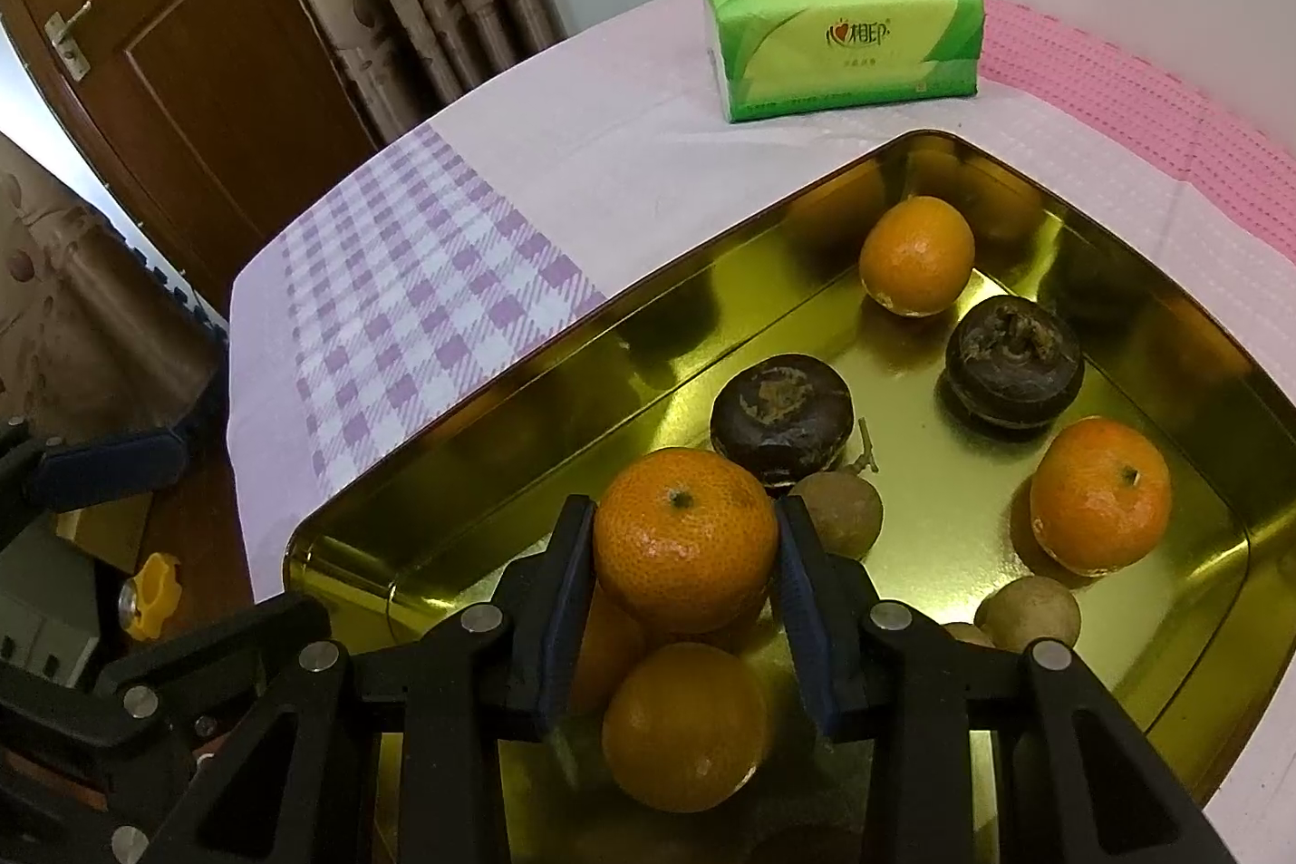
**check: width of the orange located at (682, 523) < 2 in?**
Yes

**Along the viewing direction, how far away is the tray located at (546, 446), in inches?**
Its depth is about 6.3 in.

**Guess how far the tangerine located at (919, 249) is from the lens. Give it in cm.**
Roughly 15.3 cm from the viewpoint.

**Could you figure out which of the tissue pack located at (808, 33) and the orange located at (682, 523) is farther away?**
The tissue pack is the farther one.

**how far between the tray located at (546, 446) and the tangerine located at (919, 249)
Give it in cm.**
It's about 12.4 cm.

